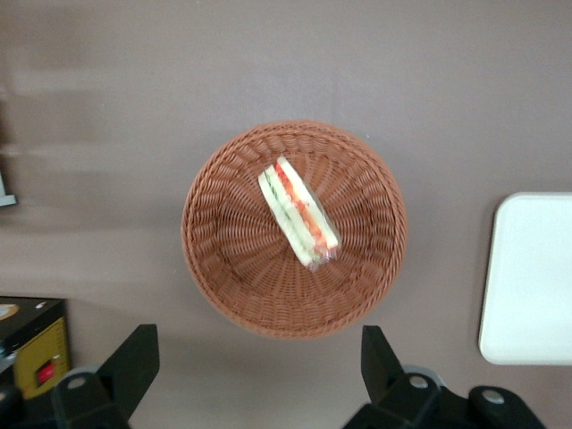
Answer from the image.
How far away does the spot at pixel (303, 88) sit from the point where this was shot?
46.6 cm.
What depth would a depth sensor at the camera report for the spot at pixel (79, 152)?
48.5 cm.
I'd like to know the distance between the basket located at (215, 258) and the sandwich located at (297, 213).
16.0 cm.
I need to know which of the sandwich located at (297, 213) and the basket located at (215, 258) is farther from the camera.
The basket.
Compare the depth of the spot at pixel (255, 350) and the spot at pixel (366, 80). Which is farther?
The spot at pixel (255, 350).
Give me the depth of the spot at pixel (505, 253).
50.9 cm.
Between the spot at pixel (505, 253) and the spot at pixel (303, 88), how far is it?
37.9 cm.
